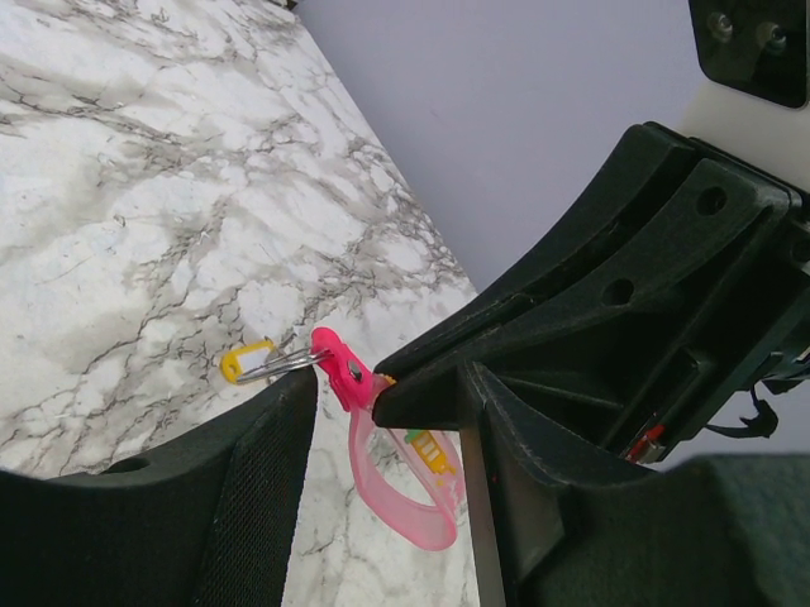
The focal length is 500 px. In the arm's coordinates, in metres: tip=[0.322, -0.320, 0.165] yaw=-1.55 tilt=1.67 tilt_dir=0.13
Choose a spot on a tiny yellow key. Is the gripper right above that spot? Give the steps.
Tiny yellow key: pixel (241, 361)
Where the gripper would land: (372, 380)
Gap right in the picture ≈ 0.020 m (measured in the arm's xy plane; from this camera angle, the point appears left of the landing spot)
Gap up in the picture ≈ 0.109 m
Picture right, in the arm's axes = (cos(yaw), sin(yaw)) = (cos(-1.55), sin(-1.55)) = (0.021, -1.000)
Picture up, in the arm's axes = (-sin(yaw), cos(yaw)) = (1.000, 0.021)
Move = gap right · picture right + gap up · picture up = 0.020 · (0.021, -1.000) + 0.109 · (1.000, 0.021) = (0.109, -0.018) m
New position = tip + move = (0.322, -0.320) + (0.109, -0.018) = (0.431, -0.338) m
Distance to move = √(0.109² + (-0.018)²) = 0.110 m
Lined up (within 0.02 m)? 0.110 ≥ 0.02, so no
